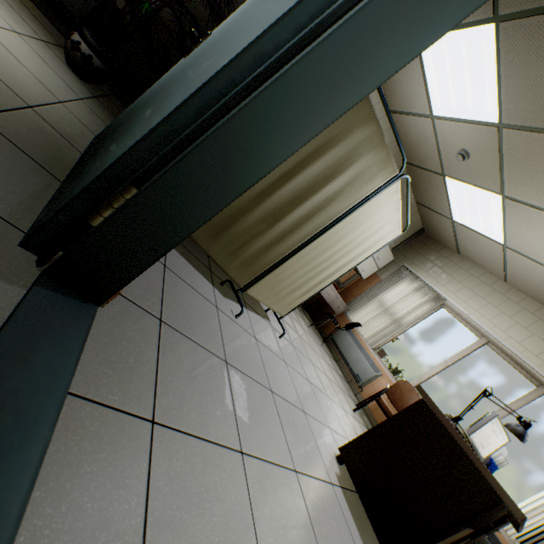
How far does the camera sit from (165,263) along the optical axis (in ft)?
5.69

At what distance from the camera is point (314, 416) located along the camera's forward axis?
2348 millimetres

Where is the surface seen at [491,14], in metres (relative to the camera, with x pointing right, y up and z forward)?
(1.93, 2.25, 2.38)

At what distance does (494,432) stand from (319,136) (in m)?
3.02

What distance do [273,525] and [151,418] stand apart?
69 cm

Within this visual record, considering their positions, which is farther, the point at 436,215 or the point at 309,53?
the point at 436,215

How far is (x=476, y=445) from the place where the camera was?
2514 millimetres

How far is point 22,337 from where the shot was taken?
0.70 metres

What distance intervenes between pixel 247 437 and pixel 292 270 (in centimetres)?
139

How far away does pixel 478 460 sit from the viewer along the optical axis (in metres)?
1.66

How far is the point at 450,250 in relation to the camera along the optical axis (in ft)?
18.8

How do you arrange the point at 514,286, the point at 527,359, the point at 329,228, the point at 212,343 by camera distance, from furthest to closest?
1. the point at 514,286
2. the point at 527,359
3. the point at 329,228
4. the point at 212,343

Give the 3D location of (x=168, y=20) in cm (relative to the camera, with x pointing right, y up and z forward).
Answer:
(-123, 298, 323)

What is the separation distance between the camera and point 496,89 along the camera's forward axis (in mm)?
2771

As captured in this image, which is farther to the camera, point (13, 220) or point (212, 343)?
point (212, 343)

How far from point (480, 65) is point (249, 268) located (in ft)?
10.3

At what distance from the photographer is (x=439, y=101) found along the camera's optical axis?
3500 millimetres

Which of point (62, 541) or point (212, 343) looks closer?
point (62, 541)

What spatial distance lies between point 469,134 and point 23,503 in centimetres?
466

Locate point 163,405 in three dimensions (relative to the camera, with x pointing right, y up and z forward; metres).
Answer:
(-0.40, -0.49, 1.00)

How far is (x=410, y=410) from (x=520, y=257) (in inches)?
137

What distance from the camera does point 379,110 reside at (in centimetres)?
452

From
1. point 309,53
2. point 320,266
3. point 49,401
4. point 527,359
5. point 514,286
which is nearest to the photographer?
point 49,401
